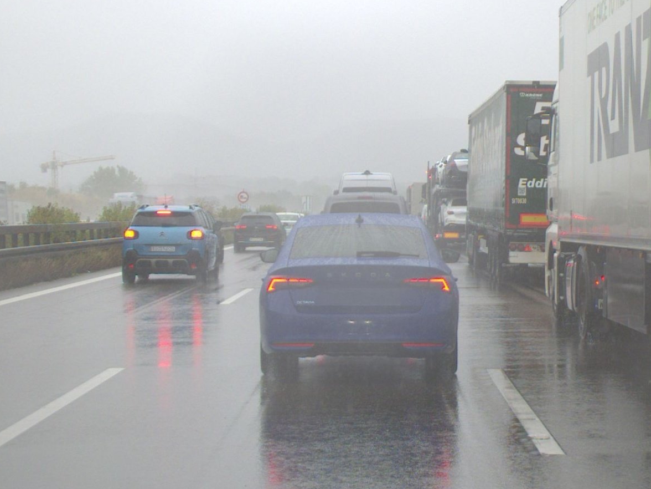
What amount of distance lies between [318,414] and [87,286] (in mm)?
21852

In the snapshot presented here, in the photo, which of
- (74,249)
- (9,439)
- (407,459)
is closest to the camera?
(9,439)

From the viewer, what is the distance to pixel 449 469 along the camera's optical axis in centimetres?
1573

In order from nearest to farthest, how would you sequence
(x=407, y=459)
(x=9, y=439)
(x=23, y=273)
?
1. (x=9, y=439)
2. (x=407, y=459)
3. (x=23, y=273)

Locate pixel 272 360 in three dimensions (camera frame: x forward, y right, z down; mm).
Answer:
(15787, -443, 953)

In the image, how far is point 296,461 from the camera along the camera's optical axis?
51.7 feet

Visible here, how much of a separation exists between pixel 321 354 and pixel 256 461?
3.36 feet

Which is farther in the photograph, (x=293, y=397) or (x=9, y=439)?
(x=293, y=397)

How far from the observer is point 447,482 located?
618 inches

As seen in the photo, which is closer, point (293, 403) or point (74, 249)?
point (293, 403)

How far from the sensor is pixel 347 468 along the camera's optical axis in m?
15.7

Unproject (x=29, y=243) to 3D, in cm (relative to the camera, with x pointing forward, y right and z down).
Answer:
(4498, -697, -3)

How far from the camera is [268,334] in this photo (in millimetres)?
15738

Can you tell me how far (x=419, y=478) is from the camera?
619 inches

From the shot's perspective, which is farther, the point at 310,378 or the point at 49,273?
the point at 49,273

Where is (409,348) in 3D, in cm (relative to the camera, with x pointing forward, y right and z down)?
(1571, 70, 85)

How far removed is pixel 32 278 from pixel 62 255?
3.40m

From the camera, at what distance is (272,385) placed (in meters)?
15.8

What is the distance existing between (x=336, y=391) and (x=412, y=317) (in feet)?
2.88

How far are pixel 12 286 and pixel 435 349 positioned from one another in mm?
20741

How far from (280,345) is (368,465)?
1229 millimetres

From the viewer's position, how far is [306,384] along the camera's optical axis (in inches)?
622

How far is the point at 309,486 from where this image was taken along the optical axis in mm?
15796
